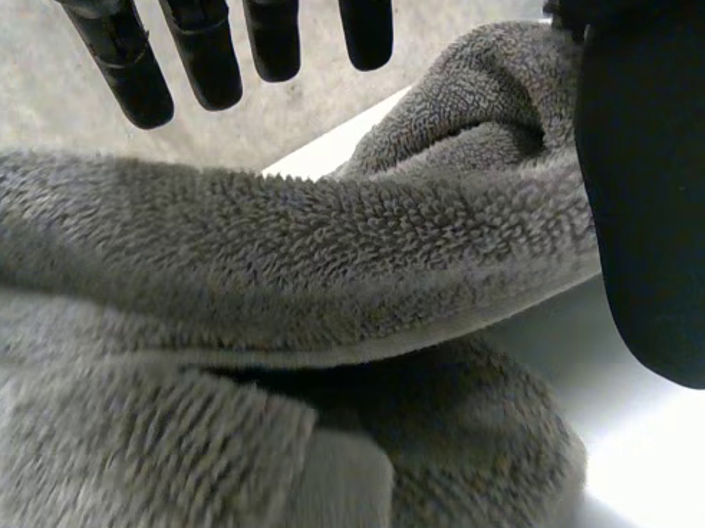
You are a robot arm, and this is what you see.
**Question:** how far away is the spot at (353, 141) from the spot at (415, 5)
In cm, please. Digits only.
**Answer:** 30.5

**Question:** What is the distance between the camera and the spot at (444, 43) in cm? Digits only.
**Answer:** 90.2

**Question:** how far away is the spot at (412, 46) from the spot at (283, 109)
In cm, please. Digits only.
**Answer:** 24.9

**Question:** what depth is the spot at (326, 27) at
In cm, please. Digits only.
**Answer:** 78.9

**Question:** Can you tell how far the spot at (415, 5) is from the camera in cm? Digits only.
**Answer:** 86.4

**Question:** Tell me if the spot at (283, 109) is nearer to the camera than 40 centimeters. Yes or no?
**Answer:** No.

